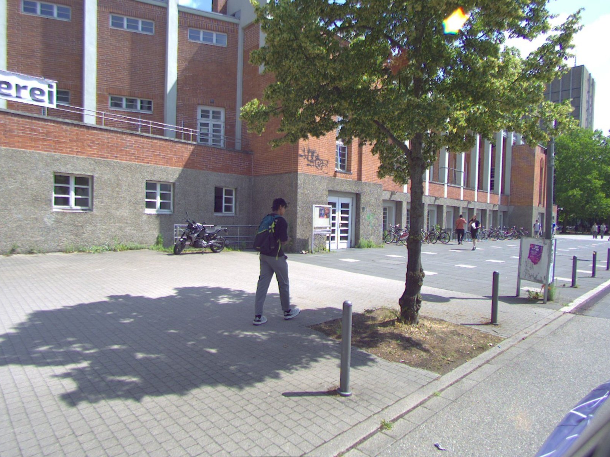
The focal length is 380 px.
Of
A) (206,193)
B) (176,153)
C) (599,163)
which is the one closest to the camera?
(176,153)

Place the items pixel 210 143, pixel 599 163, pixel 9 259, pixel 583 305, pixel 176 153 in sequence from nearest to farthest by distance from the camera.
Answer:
1. pixel 583 305
2. pixel 9 259
3. pixel 176 153
4. pixel 210 143
5. pixel 599 163

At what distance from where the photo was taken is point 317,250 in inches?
616

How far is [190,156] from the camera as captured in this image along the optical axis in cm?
1464

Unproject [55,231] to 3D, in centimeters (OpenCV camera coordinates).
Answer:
(-784, 10, 1134)

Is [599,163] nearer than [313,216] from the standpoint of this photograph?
No

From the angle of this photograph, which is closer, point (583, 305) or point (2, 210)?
point (583, 305)

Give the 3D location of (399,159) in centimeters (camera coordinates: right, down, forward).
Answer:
(153, -108, 628)

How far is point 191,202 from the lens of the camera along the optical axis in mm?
14741

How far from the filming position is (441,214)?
29249 millimetres

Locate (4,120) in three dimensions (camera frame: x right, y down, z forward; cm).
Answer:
(-867, -299, 1029)

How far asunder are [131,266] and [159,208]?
697 centimetres

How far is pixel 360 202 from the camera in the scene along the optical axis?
18027 mm

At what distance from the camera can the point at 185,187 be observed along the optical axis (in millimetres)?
14551

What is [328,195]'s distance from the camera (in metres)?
16.2

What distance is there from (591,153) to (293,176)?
70097 millimetres

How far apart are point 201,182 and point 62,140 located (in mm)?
5085

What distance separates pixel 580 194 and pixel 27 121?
7127 cm

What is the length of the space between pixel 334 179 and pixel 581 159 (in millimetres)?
65595

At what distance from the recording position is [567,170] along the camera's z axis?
67.5m

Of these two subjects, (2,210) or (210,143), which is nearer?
(2,210)

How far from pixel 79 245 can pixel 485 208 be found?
110ft

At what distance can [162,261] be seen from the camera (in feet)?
34.2
